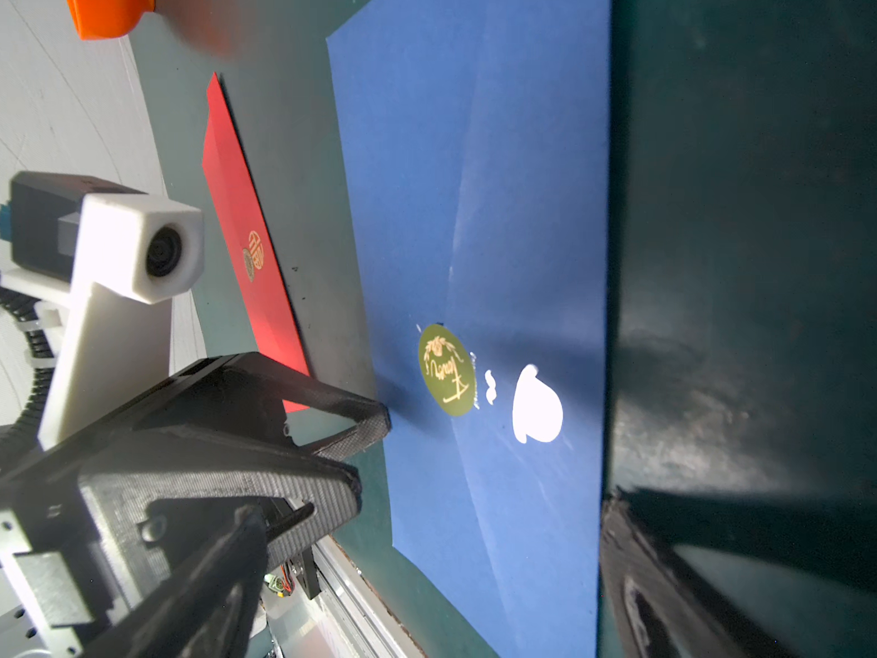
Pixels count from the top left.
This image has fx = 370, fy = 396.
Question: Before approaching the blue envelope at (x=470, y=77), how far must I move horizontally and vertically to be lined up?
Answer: right: 1.1 cm, up: 9.7 cm

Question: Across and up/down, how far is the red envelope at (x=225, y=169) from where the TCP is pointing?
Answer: left: 15.4 cm, up: 5.5 cm

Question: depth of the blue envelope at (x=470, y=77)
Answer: about 9.9 cm

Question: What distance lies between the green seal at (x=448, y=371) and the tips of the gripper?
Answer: about 5.0 cm

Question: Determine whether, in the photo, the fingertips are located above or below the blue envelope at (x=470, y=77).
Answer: below

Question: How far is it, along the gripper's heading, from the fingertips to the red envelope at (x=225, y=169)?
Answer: about 23.5 cm

